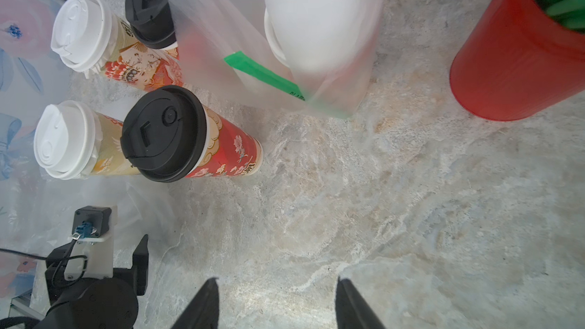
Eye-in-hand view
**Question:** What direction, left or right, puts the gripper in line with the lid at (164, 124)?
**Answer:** left

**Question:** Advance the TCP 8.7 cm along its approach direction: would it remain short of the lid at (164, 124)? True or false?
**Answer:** true

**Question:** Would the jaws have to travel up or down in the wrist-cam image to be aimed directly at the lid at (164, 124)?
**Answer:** up

